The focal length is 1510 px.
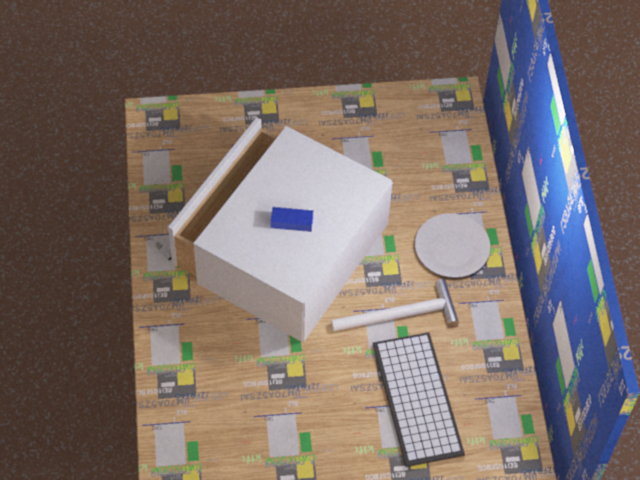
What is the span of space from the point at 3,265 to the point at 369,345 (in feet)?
4.302

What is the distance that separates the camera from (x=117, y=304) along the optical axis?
4135mm

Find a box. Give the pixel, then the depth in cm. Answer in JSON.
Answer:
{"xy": [292, 219], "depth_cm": 328.2}

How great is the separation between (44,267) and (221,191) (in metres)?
0.944

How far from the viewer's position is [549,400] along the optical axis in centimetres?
332.8

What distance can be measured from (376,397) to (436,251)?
0.400 metres

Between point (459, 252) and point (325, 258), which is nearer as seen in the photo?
point (325, 258)

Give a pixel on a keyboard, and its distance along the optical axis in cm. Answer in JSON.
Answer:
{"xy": [418, 399], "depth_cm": 326.4}

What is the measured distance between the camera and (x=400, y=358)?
3.313 meters

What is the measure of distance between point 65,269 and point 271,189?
1.044m

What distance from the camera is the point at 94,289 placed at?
4159 millimetres

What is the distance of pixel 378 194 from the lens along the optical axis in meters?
3.357

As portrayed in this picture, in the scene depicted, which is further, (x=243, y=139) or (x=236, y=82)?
(x=236, y=82)

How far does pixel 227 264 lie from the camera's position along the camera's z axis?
326.4 cm

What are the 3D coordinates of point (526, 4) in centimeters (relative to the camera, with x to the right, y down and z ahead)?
(44.8, -51.1, 327.6)

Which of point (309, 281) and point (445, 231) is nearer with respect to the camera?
point (309, 281)

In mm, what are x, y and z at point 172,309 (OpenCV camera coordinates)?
(-331, 156, 3386)

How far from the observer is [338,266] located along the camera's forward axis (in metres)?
3.306

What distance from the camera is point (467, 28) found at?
4.687 metres
